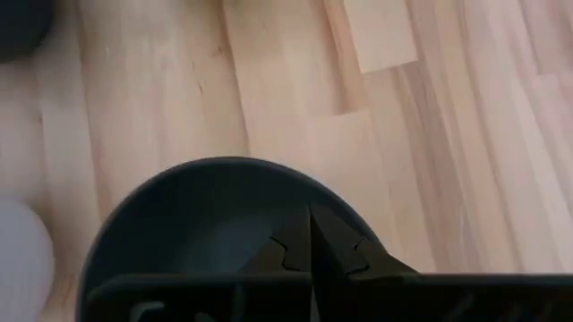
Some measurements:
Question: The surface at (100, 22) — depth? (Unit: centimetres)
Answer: approx. 25.9 centimetres

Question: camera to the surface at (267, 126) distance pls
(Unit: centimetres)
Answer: approx. 22.5 centimetres

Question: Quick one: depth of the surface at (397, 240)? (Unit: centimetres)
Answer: approx. 20.2 centimetres

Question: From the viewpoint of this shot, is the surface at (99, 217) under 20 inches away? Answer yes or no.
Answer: yes

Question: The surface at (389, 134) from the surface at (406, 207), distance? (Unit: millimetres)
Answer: approx. 53 millimetres

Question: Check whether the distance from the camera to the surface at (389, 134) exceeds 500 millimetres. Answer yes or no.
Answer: no

